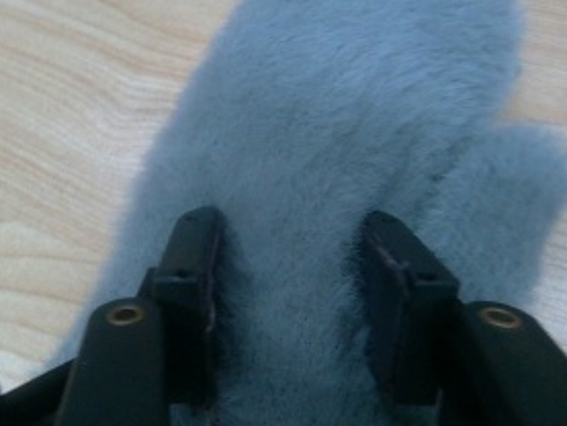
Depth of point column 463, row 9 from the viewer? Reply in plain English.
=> The depth of point column 463, row 9 is 13.6 cm.
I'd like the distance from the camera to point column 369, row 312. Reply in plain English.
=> Point column 369, row 312 lies at roughly 8.9 cm from the camera.
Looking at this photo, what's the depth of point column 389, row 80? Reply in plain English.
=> The estimated depth of point column 389, row 80 from the camera is 11.7 cm.
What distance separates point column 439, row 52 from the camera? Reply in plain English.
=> The camera is separated from point column 439, row 52 by 12.3 cm.
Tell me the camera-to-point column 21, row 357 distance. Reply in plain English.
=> The range from the camera to point column 21, row 357 is 10.8 cm.
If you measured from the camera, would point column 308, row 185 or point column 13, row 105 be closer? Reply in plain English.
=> Between point column 308, row 185 and point column 13, row 105, the one more in the foreground is point column 308, row 185.
